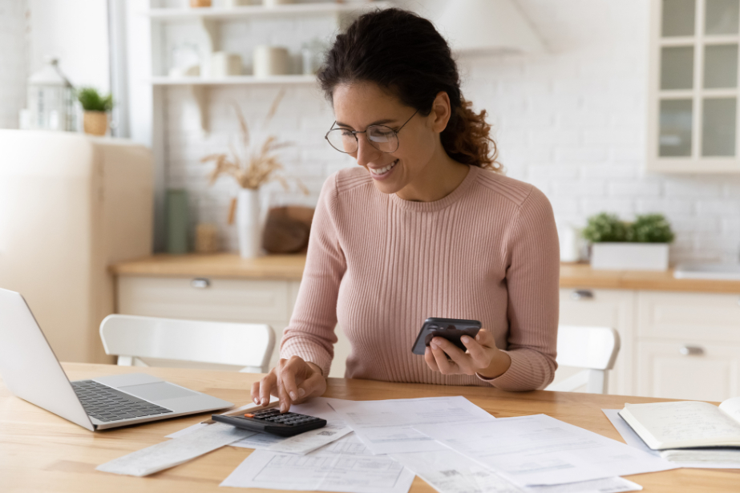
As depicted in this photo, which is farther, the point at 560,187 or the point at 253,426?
the point at 560,187

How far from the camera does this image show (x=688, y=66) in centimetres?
276

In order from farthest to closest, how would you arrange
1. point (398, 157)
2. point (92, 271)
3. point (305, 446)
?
point (92, 271) → point (398, 157) → point (305, 446)

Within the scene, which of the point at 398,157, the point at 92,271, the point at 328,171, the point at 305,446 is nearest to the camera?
the point at 305,446

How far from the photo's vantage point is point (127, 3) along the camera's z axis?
3463 millimetres

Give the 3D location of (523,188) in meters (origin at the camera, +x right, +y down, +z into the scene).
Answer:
(0.33, -0.12, 1.49)

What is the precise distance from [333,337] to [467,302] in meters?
0.32

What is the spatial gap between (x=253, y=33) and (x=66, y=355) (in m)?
1.75

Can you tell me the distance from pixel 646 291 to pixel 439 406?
163 centimetres

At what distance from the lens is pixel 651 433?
1.02 m

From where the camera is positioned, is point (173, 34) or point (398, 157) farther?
point (173, 34)

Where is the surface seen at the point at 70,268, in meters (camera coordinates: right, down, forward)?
(-1.22, 0.09, 2.81)

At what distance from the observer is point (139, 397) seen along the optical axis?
4.12 feet

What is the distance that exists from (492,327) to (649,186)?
195 centimetres

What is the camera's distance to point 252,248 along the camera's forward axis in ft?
10.6

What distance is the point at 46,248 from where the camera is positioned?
2.77 m

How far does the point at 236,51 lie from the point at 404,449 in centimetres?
282

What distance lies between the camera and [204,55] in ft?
11.3

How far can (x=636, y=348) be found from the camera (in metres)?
2.59

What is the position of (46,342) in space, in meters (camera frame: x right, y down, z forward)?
(-0.49, 0.14, 1.04)

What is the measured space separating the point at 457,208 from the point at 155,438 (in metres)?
0.79

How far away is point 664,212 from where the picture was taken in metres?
3.08

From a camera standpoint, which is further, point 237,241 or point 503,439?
point 237,241
